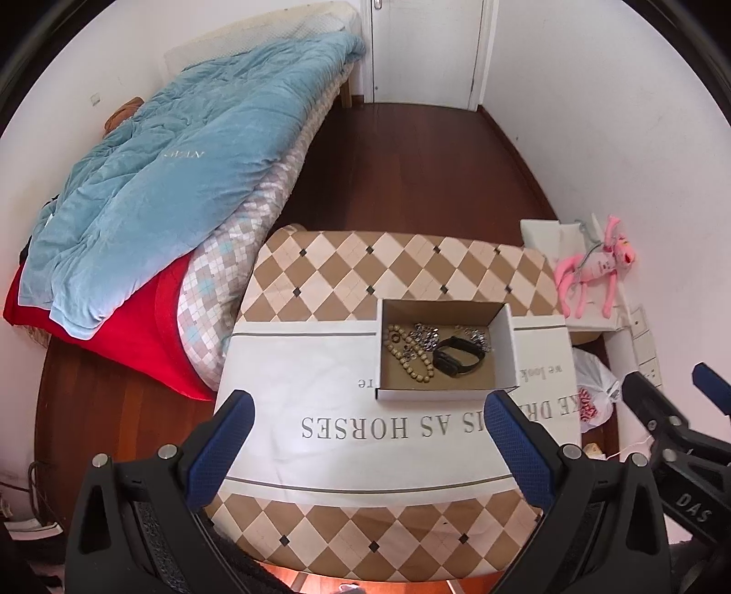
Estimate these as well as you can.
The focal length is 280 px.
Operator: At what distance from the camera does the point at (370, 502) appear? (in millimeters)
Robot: The camera is 303 millimeters from the point at (370, 502).
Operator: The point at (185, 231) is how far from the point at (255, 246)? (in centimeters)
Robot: roughly 16.2 centimeters
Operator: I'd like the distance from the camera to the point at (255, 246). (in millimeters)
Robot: About 541 millimeters from the camera.
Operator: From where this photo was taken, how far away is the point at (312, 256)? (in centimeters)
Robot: Looks like 48.9 centimeters.
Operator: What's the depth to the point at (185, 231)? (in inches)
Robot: 16.0 inches.
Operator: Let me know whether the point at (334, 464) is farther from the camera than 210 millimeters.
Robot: yes
